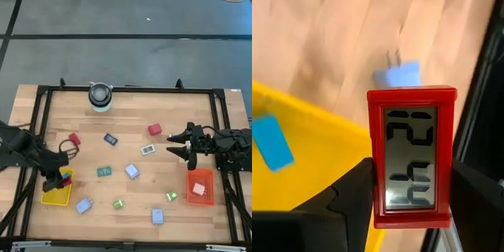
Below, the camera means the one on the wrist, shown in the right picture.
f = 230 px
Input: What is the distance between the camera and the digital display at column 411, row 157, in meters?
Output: 0.092
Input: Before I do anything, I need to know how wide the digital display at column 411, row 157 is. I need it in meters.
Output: 0.032
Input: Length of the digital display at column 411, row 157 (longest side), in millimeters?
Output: 59
